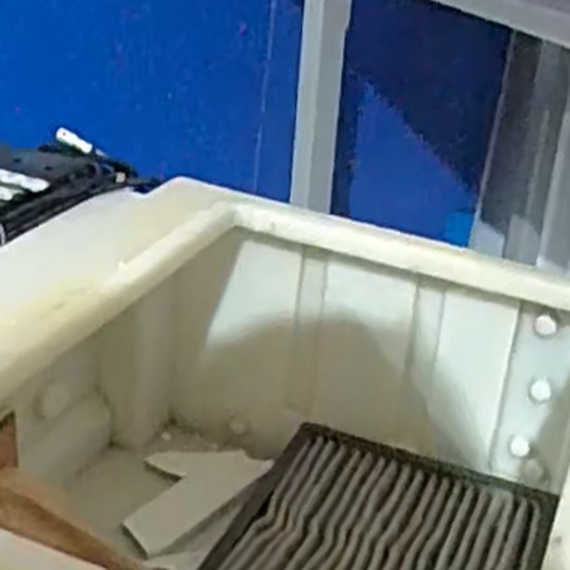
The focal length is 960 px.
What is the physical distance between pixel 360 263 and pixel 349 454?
5.19 inches

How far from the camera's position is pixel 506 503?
0.64 m

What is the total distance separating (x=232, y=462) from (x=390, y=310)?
0.17m

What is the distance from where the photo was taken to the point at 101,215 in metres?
0.61

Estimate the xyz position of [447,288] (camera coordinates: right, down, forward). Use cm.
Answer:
(10.9, 0.2, 63.5)

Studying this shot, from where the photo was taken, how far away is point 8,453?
20.12 inches

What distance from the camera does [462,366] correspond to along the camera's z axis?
65.9cm

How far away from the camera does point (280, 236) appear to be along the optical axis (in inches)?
24.54

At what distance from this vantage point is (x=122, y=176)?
2.164 ft

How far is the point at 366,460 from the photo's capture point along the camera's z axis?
668mm

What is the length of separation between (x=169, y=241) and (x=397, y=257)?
0.469 feet

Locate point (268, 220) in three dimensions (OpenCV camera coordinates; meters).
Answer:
(-0.011, -0.043, 0.626)

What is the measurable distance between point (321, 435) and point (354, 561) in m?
0.11

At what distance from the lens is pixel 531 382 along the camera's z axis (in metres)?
0.64

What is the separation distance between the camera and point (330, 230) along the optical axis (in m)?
0.61

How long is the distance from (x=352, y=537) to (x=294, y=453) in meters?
0.08

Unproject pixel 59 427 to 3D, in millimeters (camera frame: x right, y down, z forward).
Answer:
(-159, 100, 705)

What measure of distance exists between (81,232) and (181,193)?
0.09 meters
